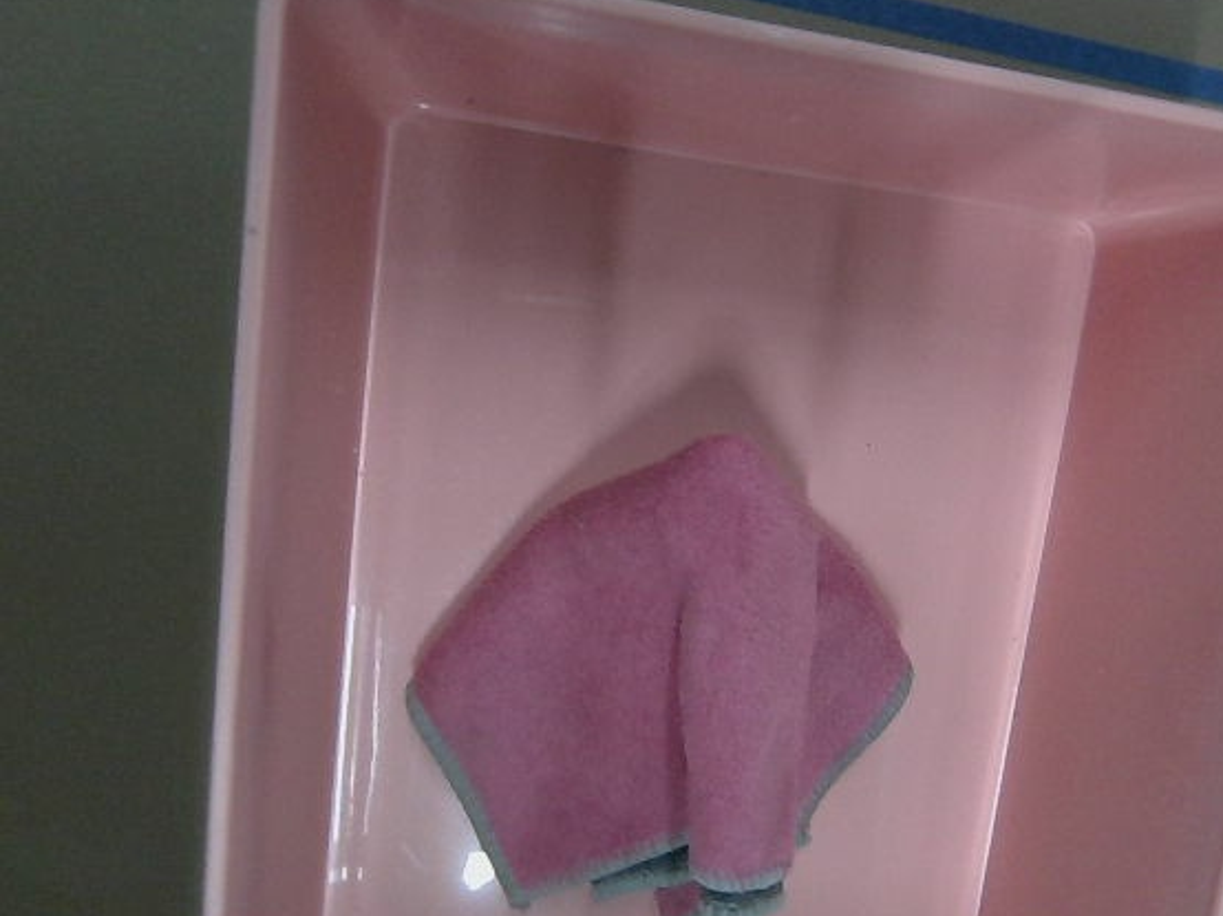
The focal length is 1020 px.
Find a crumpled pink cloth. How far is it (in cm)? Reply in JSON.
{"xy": [676, 680], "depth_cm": 29.4}
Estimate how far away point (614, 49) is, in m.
0.218
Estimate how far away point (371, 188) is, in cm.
27.8
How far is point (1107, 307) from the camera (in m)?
0.323
